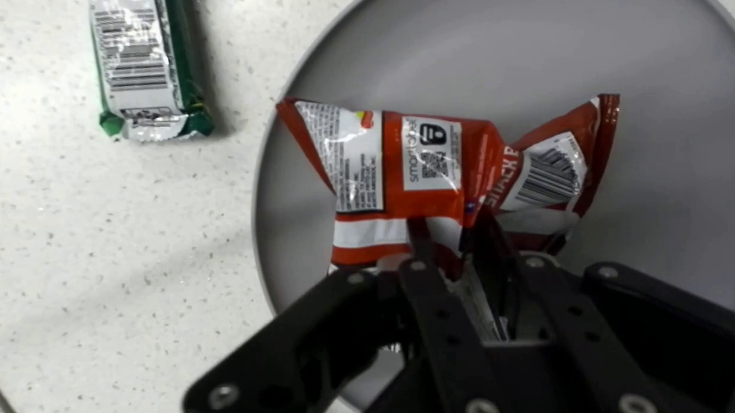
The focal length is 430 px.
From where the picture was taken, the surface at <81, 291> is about 24 centimetres away.
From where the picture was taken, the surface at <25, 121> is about 21 centimetres away.
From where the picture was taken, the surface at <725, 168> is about 22 centimetres away.
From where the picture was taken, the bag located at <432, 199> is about 15 centimetres away.
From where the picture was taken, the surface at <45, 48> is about 21 centimetres away.
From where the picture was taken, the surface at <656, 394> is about 7 centimetres away.
